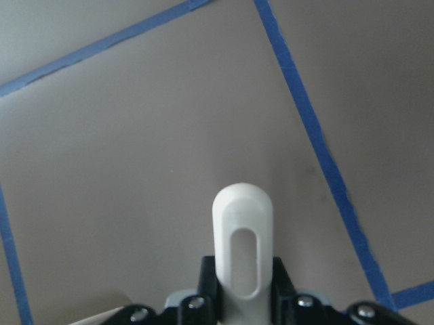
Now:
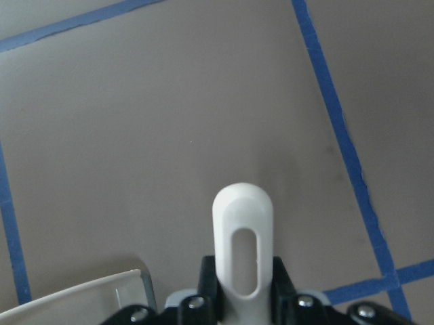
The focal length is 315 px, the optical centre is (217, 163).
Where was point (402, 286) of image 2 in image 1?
[399, 310]
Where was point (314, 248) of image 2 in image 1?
[301, 273]
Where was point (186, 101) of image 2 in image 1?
[165, 132]
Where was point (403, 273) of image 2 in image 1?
[399, 297]
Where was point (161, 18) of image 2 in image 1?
[137, 52]
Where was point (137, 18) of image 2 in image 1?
[115, 54]
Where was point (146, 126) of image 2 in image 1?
[129, 159]
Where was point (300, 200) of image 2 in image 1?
[284, 224]
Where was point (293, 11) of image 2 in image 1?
[265, 31]
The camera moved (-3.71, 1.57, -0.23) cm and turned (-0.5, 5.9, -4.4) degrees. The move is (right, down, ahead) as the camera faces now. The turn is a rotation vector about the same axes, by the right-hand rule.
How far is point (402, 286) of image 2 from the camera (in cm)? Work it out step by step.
Match in image 1: (399, 310)
Lens distortion: small
Without the rotation = (399, 310) rotated by (0.5, -5.9, 4.4) degrees = (347, 311)
Shift in x = 347 - 402 = -55 px
Pixels from centre = 347 - 217 = 130 px
Depth = (focal length * move right - pixels from centre * move ahead) / shift = (315 * (-3.71) - 130 * (-0.23)) / (-55) = (-1168.65 - (-29.9)) / (-55) = -1138.75 / (-55) = 20.7 cm
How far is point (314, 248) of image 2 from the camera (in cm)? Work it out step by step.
Match in image 1: (301, 273)
Lens distortion: small
Without the rotation = (301, 273) rotated by (0.5, -5.9, 4.4) degrees = (259, 272)
Shift in x = 259 - 314 = -55 px
Pixels from centre = 259 - 217 = 42 px
Depth = (focal length * move right - pixels from centre * move ahead) / shift = (315 * (-3.71) - 42 * (-0.23)) / (-55) = (-1168.65 - (-9.66)) / (-55) = -1158.99 / (-55) = 21.1 cm
